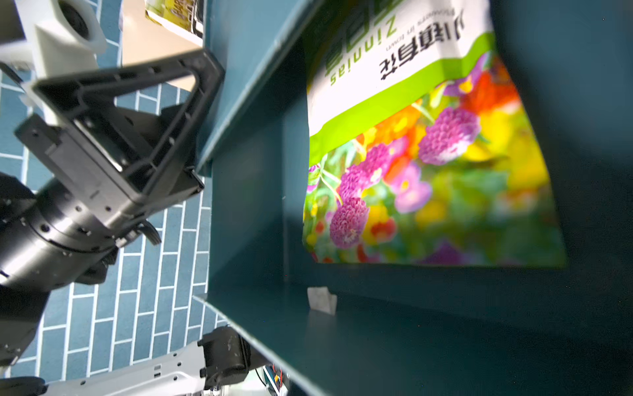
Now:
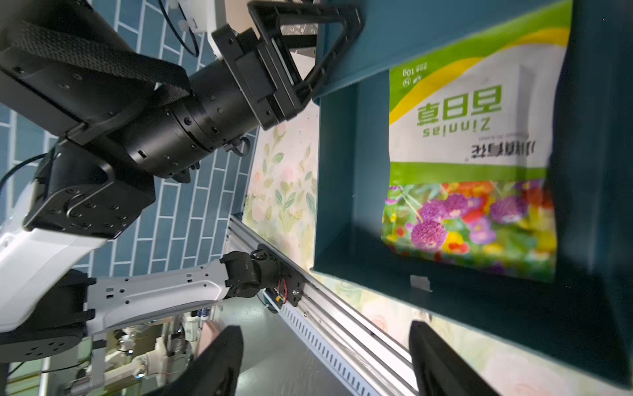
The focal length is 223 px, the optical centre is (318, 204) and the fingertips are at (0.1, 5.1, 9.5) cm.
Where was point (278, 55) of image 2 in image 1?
[90, 139]
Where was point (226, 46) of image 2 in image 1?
[33, 140]
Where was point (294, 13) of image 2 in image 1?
[112, 81]
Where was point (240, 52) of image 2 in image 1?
[50, 144]
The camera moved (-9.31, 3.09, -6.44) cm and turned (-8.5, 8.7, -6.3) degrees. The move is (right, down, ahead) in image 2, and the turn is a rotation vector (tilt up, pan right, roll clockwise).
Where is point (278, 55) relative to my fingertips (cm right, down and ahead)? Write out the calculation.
Match in image 1: (90, 139)
Lens distortion: small
Corrected for the turn = (90, 139) rotated by (8.5, -8.7, 6.3) degrees = (-2, 48)
Shift in x = -2 − 278 = -280 px
Pixels from centre = -2 − 318 = -320 px
Depth = (focal length × move right − pixels from centre × move ahead) / shift = (223 × (-9.31) − (-320) × (-6.44)) / (-280) = (-2076.13 − 2060.8) / (-280) = -4136.93 / (-280) = 14.8 cm
Right of the camera ≈ -2.7 cm
Down from the camera ≈ -9.2 cm
Offset = (right, down, depth) − fingertips = (-2.7, -9.2, 14.8) − (0.1, 5.1, 9.5) = (-2.8, -14.3, 5.3) cm
If I closed now, would that point be between the fingertips? no
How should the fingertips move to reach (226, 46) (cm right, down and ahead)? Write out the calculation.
Match in image 1: (33, 140)
Lens distortion: small
Corrected for the turn = (33, 140) rotated by (8.5, -8.7, 6.3) degrees = (-96, 33)
Shift in x = -96 − 226 = -322 px
Pixels from centre = -96 − 318 = -414 px
Depth = (focal length × move right − pixels from centre × move ahead) / shift = (223 × (-9.31) − (-414) × (-6.44)) / (-322) = (-2076.13 − 2666.16) / (-322) = -4742.29 / (-322) = 14.7 cm
Right of the camera ≈ -6.1 cm
Down from the camera ≈ -9.7 cm
Offset = (right, down, depth) − fingertips = (-6.1, -9.7, 14.7) − (0.1, 5.1, 9.5) = (-6.2, -14.8, 5.2) cm
If I closed now, would that point be between the fingertips? no
